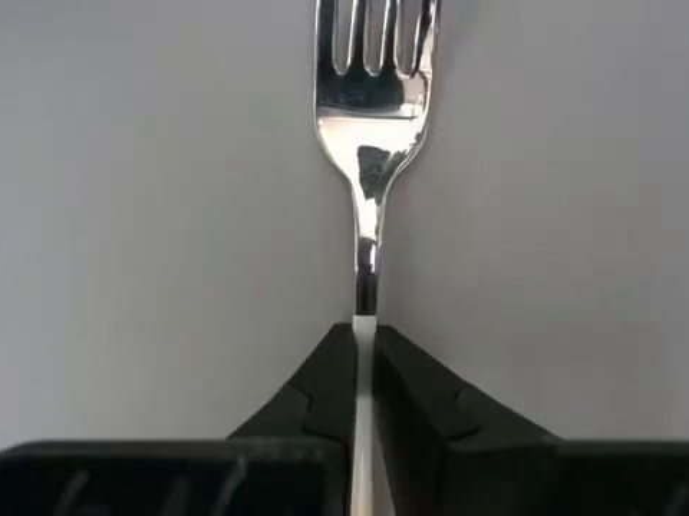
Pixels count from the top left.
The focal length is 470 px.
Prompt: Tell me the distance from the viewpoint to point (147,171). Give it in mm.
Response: 81 mm

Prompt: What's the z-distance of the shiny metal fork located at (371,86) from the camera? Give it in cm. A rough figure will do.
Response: 8 cm

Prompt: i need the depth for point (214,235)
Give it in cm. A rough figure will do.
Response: 8 cm

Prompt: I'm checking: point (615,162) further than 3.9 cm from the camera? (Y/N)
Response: Y

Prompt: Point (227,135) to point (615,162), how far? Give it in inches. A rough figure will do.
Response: 3 in

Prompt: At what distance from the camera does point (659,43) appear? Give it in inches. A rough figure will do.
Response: 3 in

